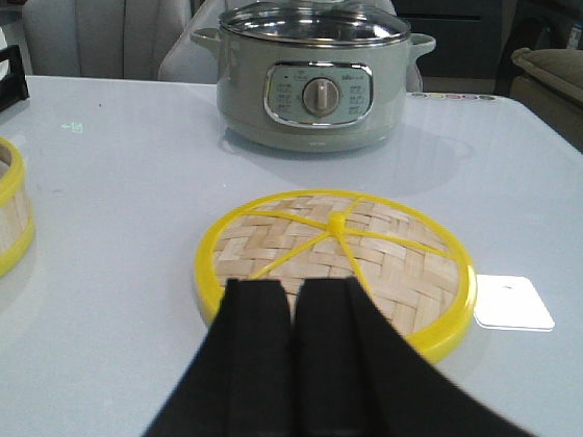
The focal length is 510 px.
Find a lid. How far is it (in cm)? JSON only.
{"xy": [336, 252], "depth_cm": 38.1}
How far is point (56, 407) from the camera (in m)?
0.299
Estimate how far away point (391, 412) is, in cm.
6.9
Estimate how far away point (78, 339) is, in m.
0.347
